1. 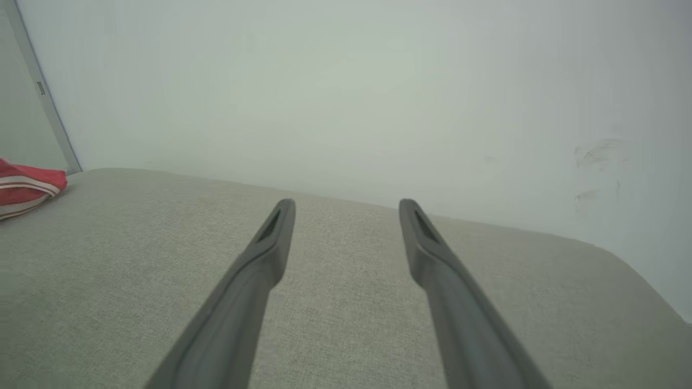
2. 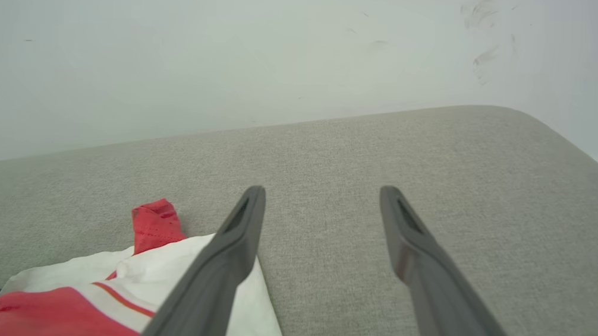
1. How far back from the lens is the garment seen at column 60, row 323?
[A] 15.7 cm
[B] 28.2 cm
[A] 15.7 cm
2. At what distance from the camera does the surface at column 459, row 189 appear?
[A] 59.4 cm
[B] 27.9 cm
[B] 27.9 cm
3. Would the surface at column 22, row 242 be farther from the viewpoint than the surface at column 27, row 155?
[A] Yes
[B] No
[B] No
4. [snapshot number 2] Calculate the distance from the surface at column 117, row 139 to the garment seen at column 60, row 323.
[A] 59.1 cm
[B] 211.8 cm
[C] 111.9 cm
[A] 59.1 cm
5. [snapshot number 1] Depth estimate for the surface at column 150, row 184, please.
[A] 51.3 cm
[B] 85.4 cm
[A] 51.3 cm
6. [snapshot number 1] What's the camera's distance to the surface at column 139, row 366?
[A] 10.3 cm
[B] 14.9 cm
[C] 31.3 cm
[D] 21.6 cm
[D] 21.6 cm
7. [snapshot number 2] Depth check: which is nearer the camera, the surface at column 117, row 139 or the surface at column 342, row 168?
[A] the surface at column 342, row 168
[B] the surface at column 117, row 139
[A] the surface at column 342, row 168
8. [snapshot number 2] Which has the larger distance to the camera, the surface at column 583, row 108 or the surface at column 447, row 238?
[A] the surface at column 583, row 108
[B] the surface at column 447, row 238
[A] the surface at column 583, row 108
